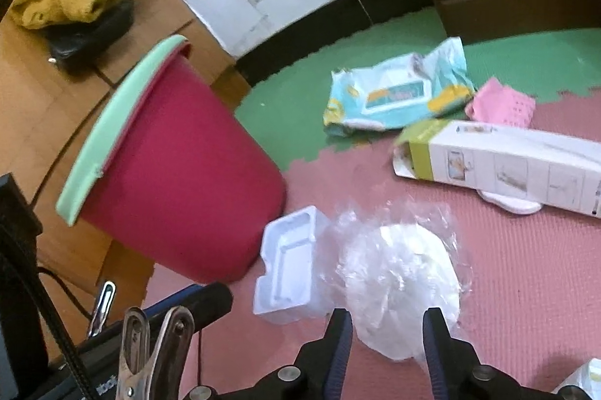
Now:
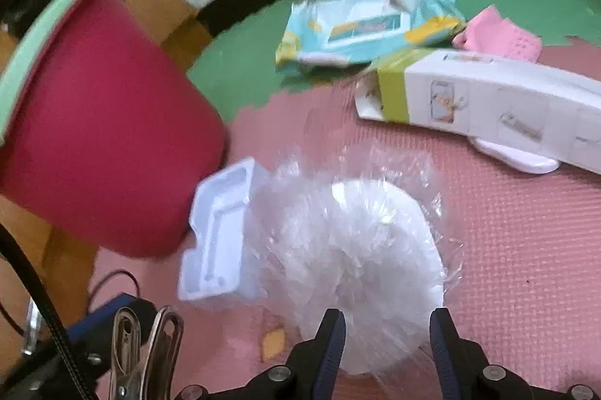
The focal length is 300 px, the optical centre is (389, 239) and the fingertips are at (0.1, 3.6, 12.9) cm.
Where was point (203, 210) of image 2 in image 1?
[271, 246]
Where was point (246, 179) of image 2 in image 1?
[309, 222]
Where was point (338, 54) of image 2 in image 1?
[375, 119]
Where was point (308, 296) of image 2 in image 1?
[366, 304]
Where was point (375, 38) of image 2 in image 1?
[404, 105]
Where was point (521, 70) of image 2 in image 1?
[512, 137]
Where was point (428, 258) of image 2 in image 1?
[448, 276]
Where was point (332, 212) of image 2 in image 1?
[382, 247]
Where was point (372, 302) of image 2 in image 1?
[411, 305]
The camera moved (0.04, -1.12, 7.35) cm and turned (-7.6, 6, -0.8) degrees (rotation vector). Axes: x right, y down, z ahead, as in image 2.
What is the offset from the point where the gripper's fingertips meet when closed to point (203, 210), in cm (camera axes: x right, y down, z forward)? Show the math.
Same point in image 1: (271, 246)
Lens distortion: too large to triangulate
Estimated depth ≈ 23.1 cm
Right of the camera ≈ -16.7 cm
Down from the camera ≈ -2.6 cm
Offset = (right, down, depth) - fingertips = (-16.7, -2.6, 23.1) - (0.1, 3.6, 12.9) = (-16.8, -6.2, 10.2) cm
Between the fingers? no
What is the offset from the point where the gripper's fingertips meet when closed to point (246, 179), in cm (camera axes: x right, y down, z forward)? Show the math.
Same point in image 1: (309, 222)
Lens distortion: too large to triangulate
Estimated depth ≈ 23.1 cm
Right of the camera ≈ -12.2 cm
Down from the camera ≈ -5.1 cm
Offset = (right, down, depth) - fingertips = (-12.2, -5.1, 23.1) - (0.1, 3.6, 12.9) = (-12.3, -8.7, 10.2) cm
Between the fingers? no
